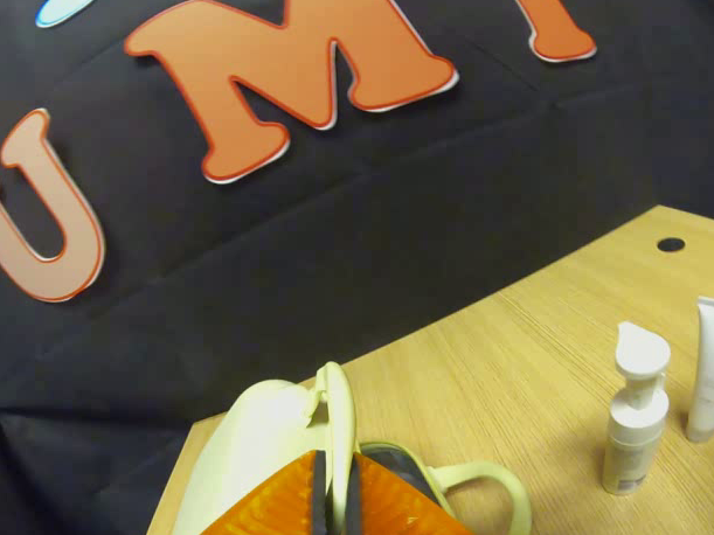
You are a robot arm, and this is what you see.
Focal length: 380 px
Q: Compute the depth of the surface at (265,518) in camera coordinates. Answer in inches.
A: Around 3.3in.
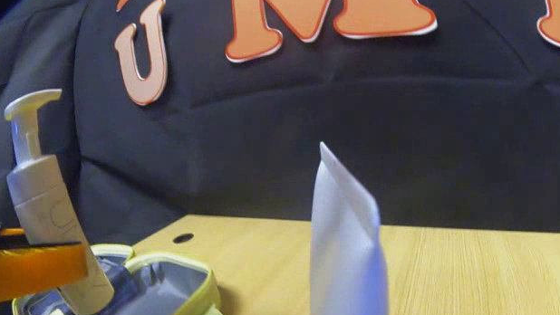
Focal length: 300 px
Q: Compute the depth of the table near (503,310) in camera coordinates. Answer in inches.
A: Around 8.3in.
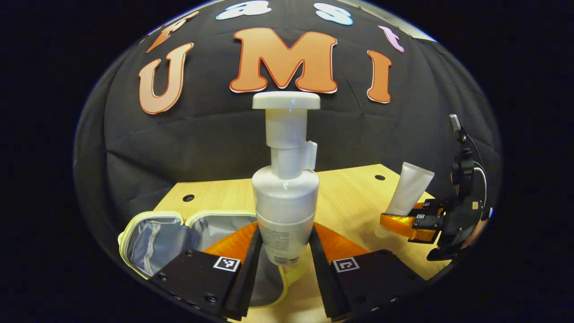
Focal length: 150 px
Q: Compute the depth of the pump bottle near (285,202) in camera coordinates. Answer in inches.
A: Around 3.2in.
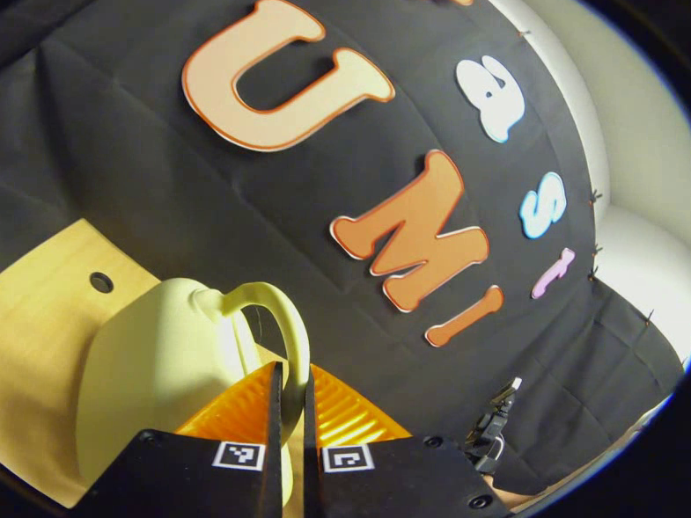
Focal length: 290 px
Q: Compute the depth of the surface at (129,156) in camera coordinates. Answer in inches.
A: Around 15.5in.
